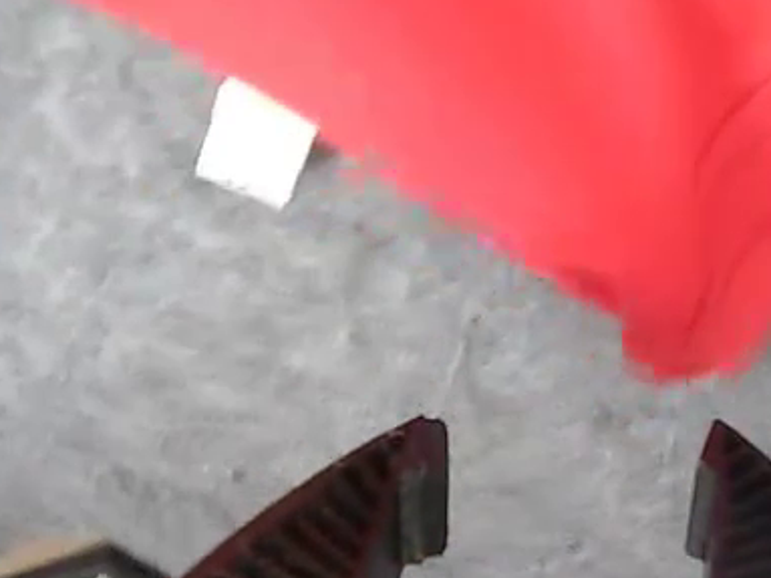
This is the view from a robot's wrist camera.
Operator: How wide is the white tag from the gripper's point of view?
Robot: about 1.6 centimetres
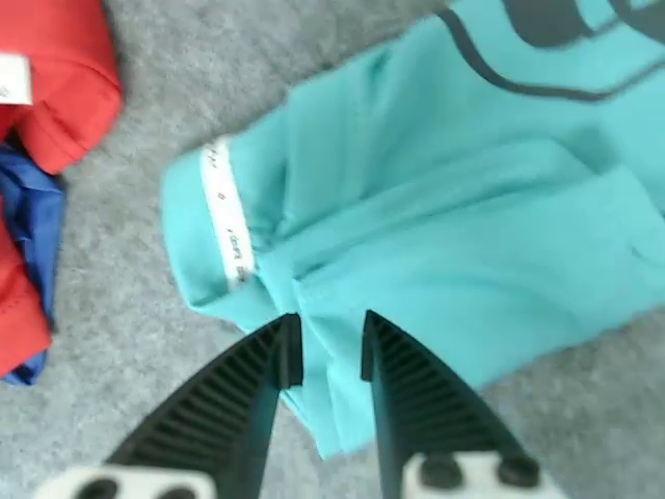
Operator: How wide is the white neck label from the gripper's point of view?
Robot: about 1.2 centimetres
